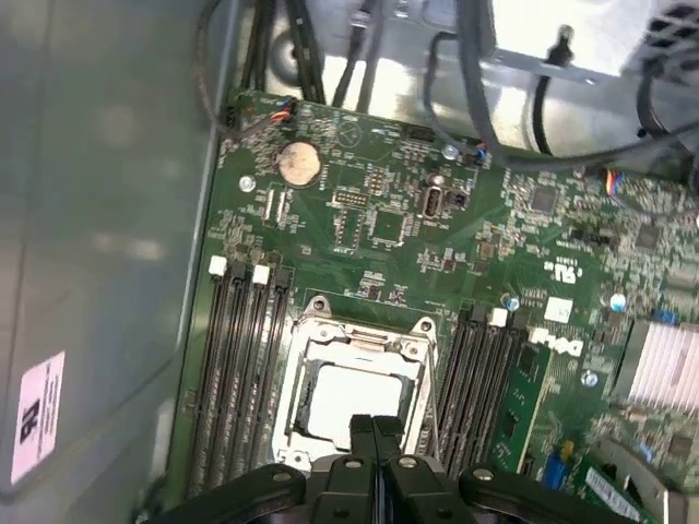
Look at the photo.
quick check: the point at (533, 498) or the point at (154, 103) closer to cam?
the point at (533, 498)
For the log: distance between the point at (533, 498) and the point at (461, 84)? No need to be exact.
20 cm
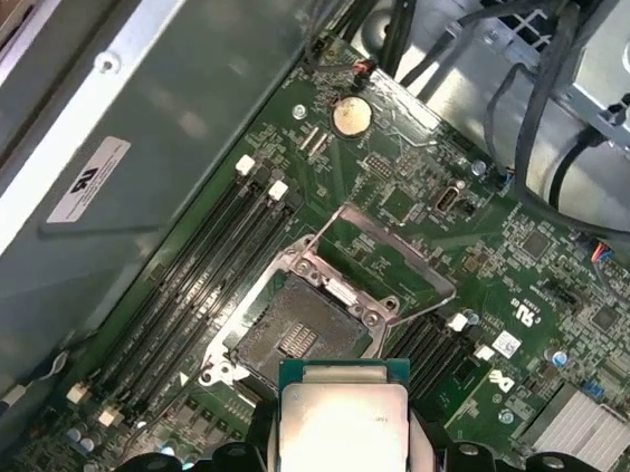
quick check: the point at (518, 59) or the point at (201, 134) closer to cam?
the point at (201, 134)
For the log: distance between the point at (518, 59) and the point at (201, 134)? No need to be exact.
19 cm
